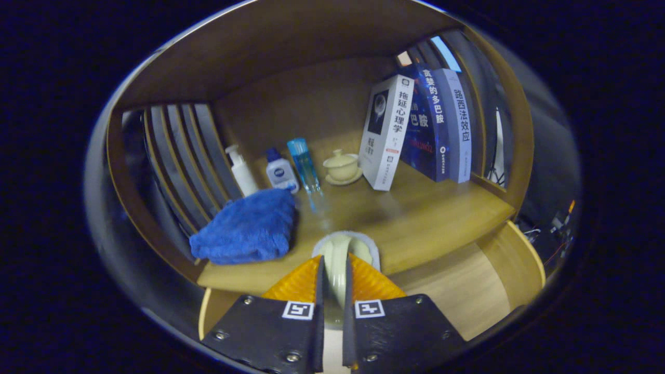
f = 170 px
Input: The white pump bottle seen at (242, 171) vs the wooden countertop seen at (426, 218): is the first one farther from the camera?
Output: Yes
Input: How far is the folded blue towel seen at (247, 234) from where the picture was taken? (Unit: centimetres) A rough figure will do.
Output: 19 centimetres
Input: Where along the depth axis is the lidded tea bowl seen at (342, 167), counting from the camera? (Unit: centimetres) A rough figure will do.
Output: 35 centimetres
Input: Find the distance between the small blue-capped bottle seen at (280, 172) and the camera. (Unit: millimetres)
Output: 375 millimetres
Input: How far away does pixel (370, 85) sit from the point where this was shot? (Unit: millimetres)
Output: 358 millimetres
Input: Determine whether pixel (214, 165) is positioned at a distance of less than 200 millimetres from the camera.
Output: No
